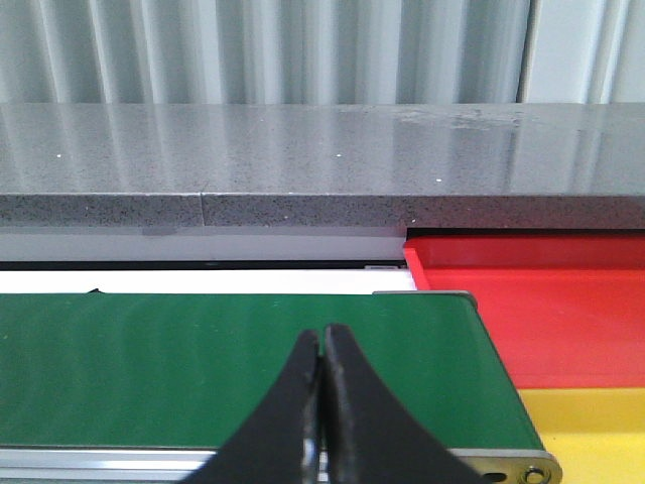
Query: how about the yellow tray @ (592,428), up or down from the tool axis in the gripper cam?
Result: Down.
Query: How much does the wrist need to advance for the fingertips to be even with the yellow tray @ (592,428)?
Result: 6.5 inches.
Query: how far do I still have to push forward to be even with the red tray @ (560,299)
Result: 13.2 inches.
Query: How far should the hand move laterally to line up with the yellow tray @ (592,428)?
Result: Right by 7.1 inches.
Query: Is the red tray @ (560,299) on the gripper's right or left side?
Result: Right.
